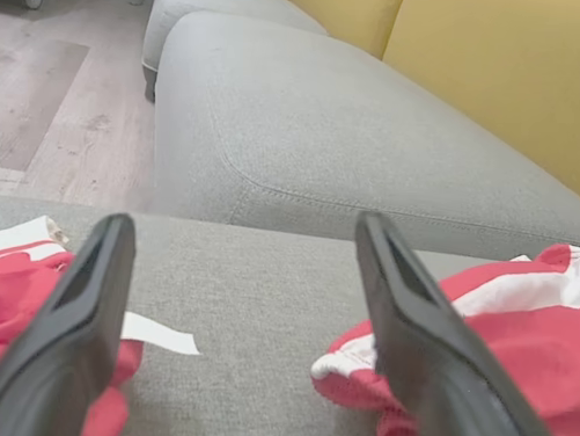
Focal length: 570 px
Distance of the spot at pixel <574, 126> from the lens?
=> 93.2 centimeters
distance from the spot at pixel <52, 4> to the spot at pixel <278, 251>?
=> 275.2 centimeters
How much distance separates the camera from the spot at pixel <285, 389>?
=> 25.2 centimeters
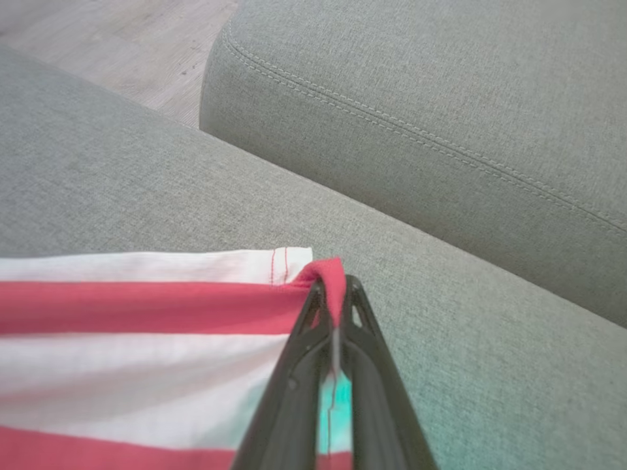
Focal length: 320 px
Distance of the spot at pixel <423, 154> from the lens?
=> 27.2 centimeters
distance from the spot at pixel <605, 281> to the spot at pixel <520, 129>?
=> 15.2 centimeters
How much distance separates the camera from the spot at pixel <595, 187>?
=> 24.5 centimeters
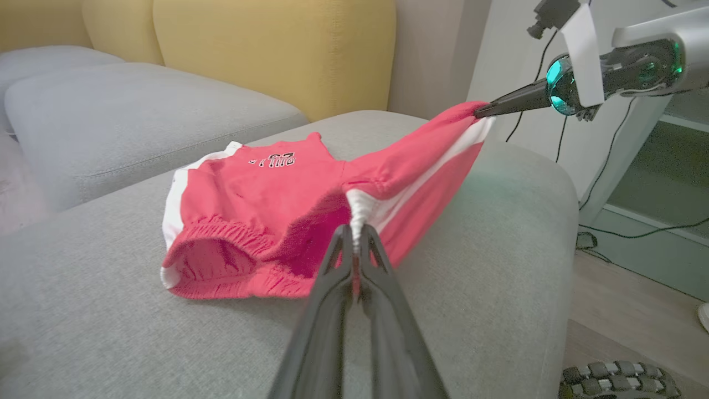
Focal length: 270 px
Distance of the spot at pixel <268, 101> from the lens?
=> 75.0 centimeters
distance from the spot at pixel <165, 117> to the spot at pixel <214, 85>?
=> 33.8 centimeters
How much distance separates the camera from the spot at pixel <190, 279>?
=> 19.8 centimeters
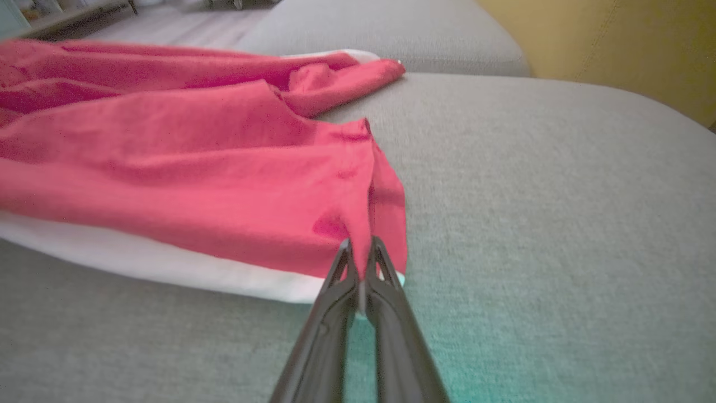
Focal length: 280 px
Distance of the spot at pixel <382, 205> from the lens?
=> 14.9 centimeters
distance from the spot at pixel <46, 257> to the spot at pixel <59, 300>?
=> 3.1 centimeters
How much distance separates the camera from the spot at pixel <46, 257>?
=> 13.7 centimeters
